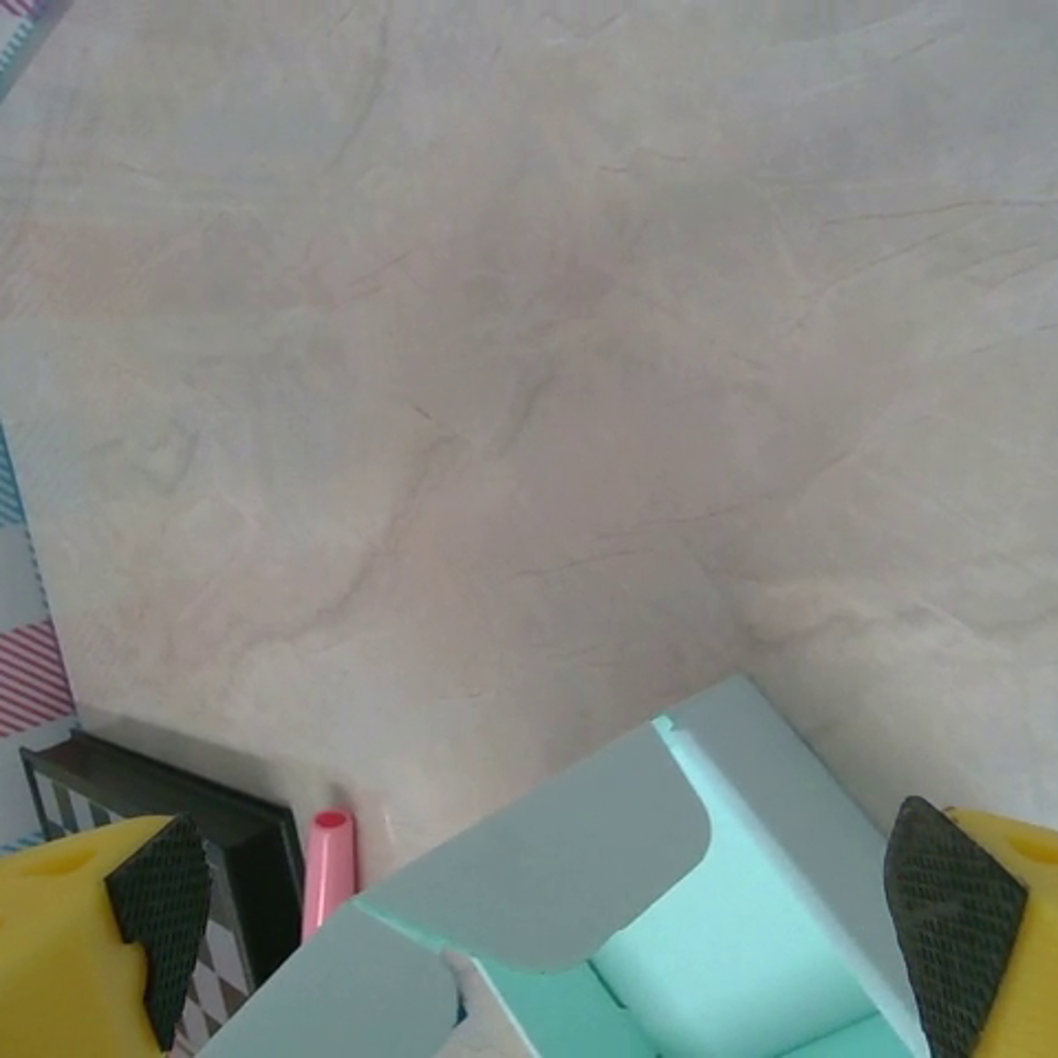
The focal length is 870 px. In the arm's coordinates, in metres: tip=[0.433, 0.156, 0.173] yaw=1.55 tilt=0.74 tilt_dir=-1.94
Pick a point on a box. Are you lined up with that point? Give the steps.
Box: at (721, 926)
Spot straight below the gripper: (977, 558)
Gap right in the image ~ -0.066 m
Gap up in the image ~ -0.139 m
Image right, in the arm's axes = (cos(yaw), sin(yaw)) = (cos(1.55), sin(1.55)) = (0.021, 1.000)
Image up, in the arm's axes = (-sin(yaw), cos(yaw)) = (-1.000, 0.021)
Move = gap right * image right + gap up * image up = -0.066 * (0.021, 1.000) + (-0.139) * (-1.000, 0.021) = (0.138, -0.069) m
New position = tip + move = (0.433, 0.156) + (0.138, -0.069) = (0.571, 0.087) m
Length of the move = sqrt(0.138**2 + (-0.069)**2) = 0.154 m
Lined up (within 0.02 m)? 0.154 >= 0.02, so no
